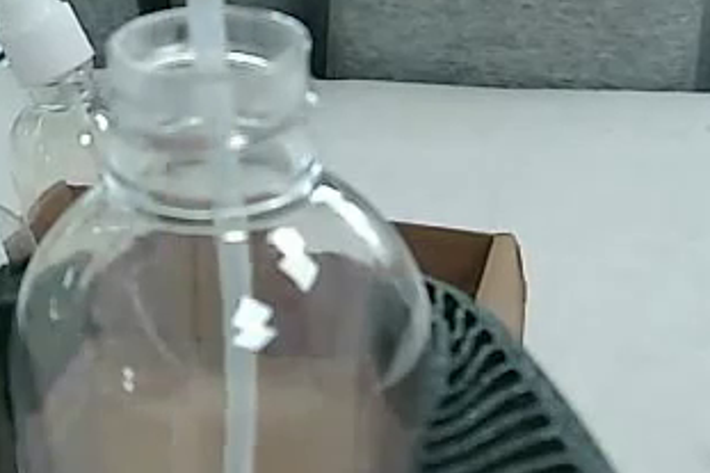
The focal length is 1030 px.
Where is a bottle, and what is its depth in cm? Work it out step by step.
Pixel: (128, 357)
Edges: (14, 337), (430, 337)
Span in pixels = 430 - 14 = 416 px
True span: about 4.4 cm
Distance from the camera = focal length * true span / span in pixels = 1030 * 4.4 / 416 = 10.9 cm
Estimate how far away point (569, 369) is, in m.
0.300
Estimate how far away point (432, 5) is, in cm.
47.9
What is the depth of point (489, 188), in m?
0.389
